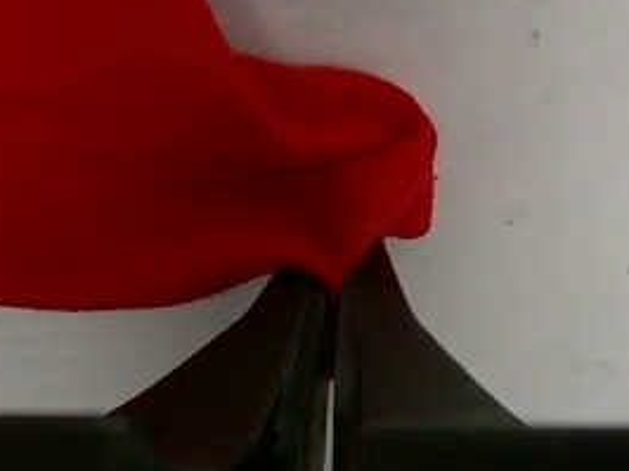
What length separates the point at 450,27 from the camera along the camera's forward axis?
13.6cm

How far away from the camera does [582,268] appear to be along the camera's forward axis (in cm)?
16.1

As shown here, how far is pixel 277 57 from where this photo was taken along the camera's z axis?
0.134 meters

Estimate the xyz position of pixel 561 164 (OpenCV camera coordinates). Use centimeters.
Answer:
(4.1, -1.2, 15.1)

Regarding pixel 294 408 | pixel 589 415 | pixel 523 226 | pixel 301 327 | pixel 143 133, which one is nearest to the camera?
pixel 294 408

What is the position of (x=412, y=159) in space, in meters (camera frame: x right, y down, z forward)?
(0.015, -0.011, 0.139)

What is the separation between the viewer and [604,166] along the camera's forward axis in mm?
152

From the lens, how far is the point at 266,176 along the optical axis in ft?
0.460

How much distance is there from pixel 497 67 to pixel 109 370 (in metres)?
0.079

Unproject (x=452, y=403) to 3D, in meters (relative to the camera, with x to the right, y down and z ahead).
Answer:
(0.012, 0.015, 0.082)

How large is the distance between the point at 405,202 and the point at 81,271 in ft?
0.165

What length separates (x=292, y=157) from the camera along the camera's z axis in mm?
137

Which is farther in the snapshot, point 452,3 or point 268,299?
point 452,3

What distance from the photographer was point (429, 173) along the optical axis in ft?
0.474

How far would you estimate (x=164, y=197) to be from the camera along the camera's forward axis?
140 millimetres

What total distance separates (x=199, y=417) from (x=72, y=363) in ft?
0.261

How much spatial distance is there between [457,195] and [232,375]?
0.070m

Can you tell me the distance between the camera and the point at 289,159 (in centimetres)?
13.7

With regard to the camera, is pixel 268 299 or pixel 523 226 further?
pixel 523 226

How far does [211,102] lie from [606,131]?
6.5 centimetres

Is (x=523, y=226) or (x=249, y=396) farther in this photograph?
(x=523, y=226)

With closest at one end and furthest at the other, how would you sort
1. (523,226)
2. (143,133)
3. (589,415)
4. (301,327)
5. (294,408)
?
(294,408)
(301,327)
(143,133)
(523,226)
(589,415)
